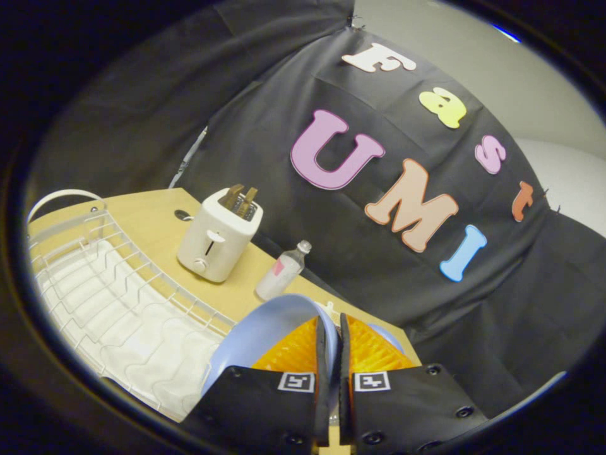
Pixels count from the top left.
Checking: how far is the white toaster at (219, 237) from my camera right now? 37.5 centimeters
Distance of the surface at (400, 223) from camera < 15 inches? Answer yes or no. no
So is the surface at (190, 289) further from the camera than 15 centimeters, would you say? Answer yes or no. yes
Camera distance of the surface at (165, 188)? 74.2 centimeters
